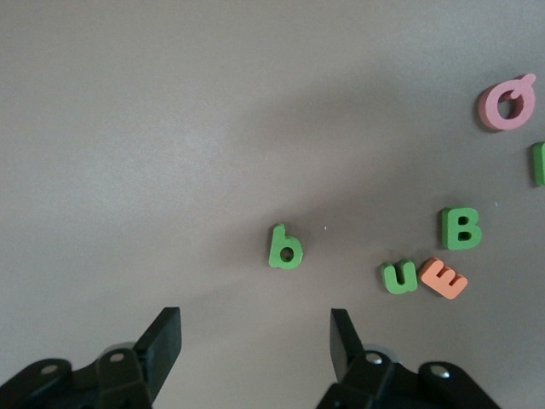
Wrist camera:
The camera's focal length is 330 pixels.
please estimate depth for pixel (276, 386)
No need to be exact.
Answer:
28 cm
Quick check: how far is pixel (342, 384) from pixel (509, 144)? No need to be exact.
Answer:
23 cm
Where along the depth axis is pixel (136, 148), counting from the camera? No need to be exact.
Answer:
24 cm
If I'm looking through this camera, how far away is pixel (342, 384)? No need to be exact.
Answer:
9 cm
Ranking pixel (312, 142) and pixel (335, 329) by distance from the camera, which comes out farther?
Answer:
Pixel (312, 142)
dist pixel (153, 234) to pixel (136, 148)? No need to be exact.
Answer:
7 cm
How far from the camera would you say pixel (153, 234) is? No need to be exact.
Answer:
25 cm
